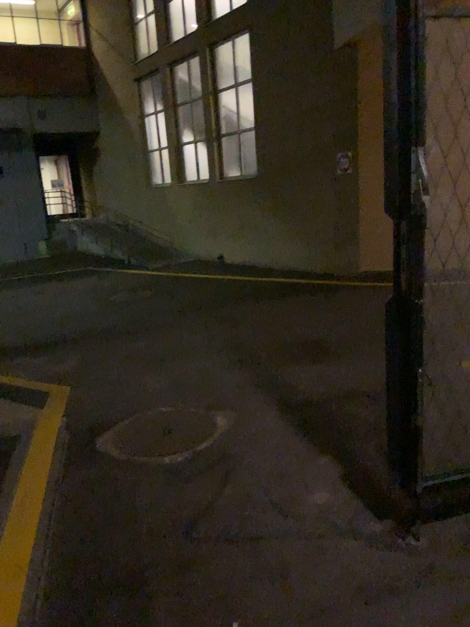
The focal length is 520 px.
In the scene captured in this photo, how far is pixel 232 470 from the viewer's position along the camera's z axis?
286cm

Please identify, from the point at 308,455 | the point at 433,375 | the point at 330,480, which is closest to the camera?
the point at 433,375

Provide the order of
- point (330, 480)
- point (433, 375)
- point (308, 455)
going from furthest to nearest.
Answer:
point (308, 455), point (330, 480), point (433, 375)

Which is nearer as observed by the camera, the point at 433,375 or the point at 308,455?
the point at 433,375

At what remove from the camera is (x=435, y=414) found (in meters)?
2.09

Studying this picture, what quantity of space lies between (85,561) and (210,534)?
0.54 metres

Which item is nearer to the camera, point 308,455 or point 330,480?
point 330,480

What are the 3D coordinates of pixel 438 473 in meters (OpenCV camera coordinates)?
(0.85, 0.69, 2.16)

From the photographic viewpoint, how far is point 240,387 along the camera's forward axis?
4.16 meters

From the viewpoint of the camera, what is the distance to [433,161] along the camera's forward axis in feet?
6.15

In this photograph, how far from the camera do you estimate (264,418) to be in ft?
11.5

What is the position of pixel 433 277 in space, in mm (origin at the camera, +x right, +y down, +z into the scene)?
(760, -114, 1986)

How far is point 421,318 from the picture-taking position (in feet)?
6.60

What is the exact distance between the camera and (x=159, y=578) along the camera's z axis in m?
2.07

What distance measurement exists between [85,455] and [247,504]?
3.83 feet

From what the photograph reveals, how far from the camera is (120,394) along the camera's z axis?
4207mm

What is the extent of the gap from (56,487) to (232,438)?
3.47 feet

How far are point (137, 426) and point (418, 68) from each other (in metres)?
2.72

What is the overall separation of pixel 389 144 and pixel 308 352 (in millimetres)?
3269

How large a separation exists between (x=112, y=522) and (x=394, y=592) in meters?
1.29

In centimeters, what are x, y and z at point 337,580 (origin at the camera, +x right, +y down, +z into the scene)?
(40, 105, 199)

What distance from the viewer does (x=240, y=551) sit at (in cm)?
219

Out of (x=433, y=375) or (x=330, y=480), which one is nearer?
(x=433, y=375)
